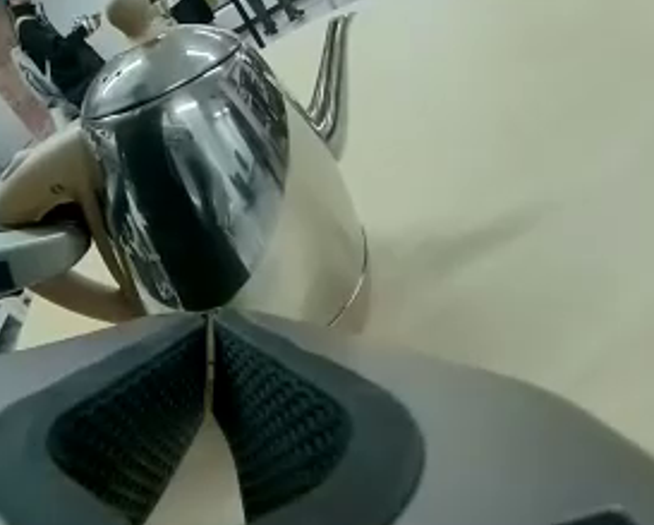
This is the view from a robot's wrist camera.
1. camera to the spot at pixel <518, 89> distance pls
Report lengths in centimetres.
About 33.9 centimetres
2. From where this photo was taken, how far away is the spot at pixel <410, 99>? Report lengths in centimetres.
About 40.8 centimetres
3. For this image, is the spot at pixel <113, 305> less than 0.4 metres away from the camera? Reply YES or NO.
YES
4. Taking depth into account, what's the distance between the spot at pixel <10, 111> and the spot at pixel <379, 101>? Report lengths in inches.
About 118.8 inches
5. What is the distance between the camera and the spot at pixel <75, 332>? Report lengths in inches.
About 14.6 inches
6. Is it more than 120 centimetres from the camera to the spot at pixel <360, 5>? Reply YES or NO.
NO
